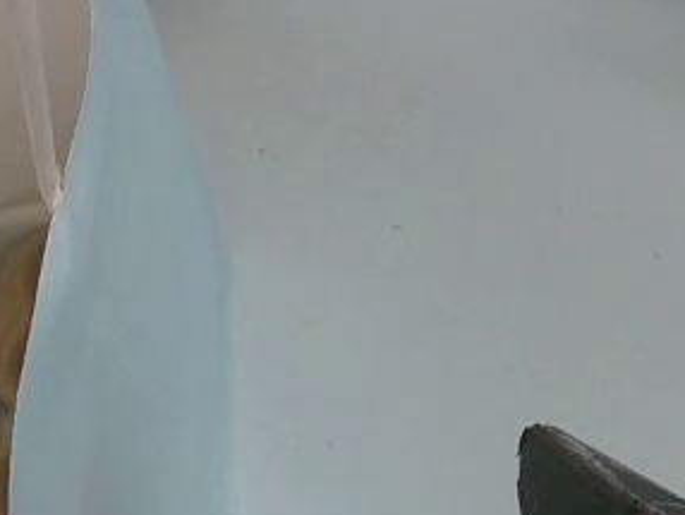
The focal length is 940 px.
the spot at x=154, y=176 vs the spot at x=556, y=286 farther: spot at x=556, y=286
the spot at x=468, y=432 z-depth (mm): 423
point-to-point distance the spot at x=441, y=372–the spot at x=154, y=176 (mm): 207
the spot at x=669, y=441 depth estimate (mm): 420
